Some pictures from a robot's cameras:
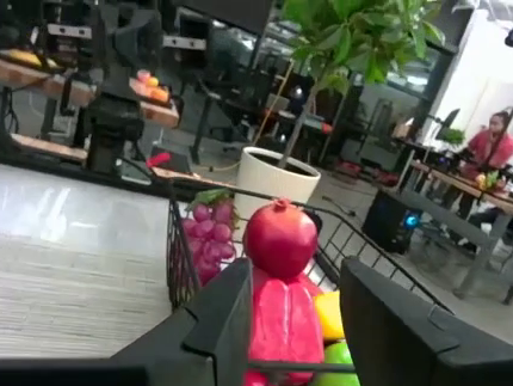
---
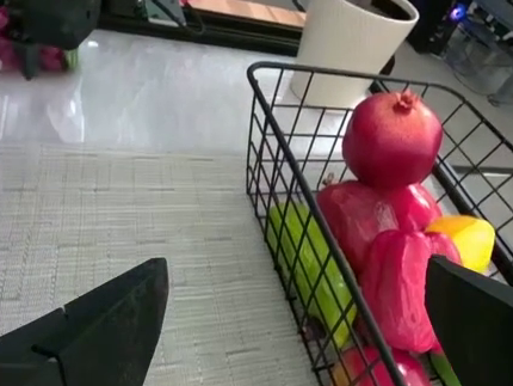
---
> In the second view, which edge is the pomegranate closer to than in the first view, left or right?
right
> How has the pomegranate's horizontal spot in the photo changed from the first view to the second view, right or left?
right
